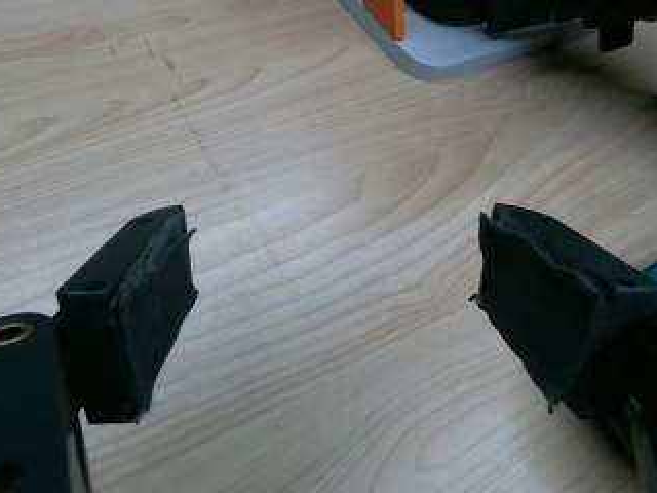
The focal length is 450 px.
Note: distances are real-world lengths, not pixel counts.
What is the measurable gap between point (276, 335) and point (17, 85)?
193mm

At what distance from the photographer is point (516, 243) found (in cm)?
9.4

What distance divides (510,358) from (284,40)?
228 millimetres

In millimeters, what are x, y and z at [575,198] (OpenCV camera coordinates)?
(142, -28, 261)

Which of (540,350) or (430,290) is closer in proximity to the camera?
(540,350)

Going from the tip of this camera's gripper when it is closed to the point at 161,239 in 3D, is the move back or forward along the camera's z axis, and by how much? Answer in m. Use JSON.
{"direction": "back", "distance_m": 0.018}

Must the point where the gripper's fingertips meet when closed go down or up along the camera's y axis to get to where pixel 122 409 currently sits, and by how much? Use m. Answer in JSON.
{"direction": "down", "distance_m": 0.033}

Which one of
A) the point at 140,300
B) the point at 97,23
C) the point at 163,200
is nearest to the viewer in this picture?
the point at 140,300

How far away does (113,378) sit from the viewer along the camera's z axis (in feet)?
0.245

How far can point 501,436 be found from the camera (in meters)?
0.184

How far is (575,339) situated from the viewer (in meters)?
0.078

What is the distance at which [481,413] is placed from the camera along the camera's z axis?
0.613ft

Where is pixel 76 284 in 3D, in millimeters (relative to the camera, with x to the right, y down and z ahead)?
(-42, 6, 72)

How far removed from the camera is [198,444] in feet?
0.527

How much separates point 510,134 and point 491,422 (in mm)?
175

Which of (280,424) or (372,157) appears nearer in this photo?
(280,424)

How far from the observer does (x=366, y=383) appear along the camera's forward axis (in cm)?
18.4

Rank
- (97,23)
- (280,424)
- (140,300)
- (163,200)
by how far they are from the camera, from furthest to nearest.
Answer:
(97,23)
(163,200)
(280,424)
(140,300)

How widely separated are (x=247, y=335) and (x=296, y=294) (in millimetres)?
29

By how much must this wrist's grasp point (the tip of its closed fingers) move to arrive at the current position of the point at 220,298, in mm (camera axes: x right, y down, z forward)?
(-46, 27, 82)

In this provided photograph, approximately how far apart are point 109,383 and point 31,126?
19.9cm

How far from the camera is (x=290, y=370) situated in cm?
18.1

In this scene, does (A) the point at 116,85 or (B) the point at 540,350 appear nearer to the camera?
(B) the point at 540,350

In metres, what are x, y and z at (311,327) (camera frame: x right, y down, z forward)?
(-0.008, 0.035, 0.192)

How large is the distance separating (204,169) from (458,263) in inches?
5.34

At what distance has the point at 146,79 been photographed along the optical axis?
246 mm

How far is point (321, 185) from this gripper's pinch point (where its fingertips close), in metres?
0.126
